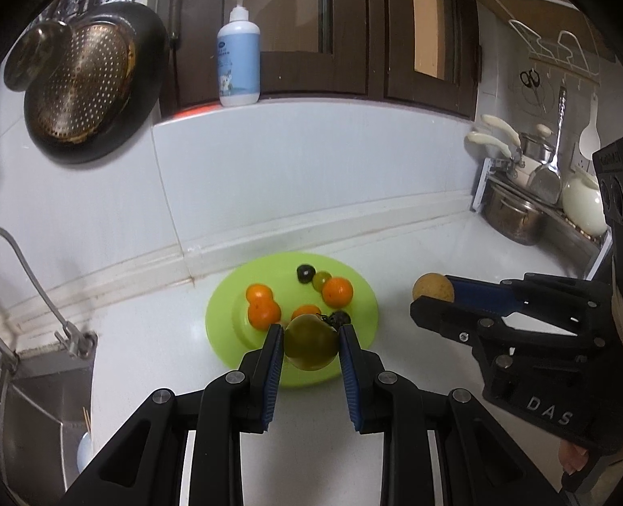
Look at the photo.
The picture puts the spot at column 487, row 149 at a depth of 53 cm.
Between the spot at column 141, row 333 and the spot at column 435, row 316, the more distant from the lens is the spot at column 141, row 333.
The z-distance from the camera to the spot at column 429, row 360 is 26 cm.
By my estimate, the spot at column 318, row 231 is 43 cm from the camera.
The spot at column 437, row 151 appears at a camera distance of 46 cm.
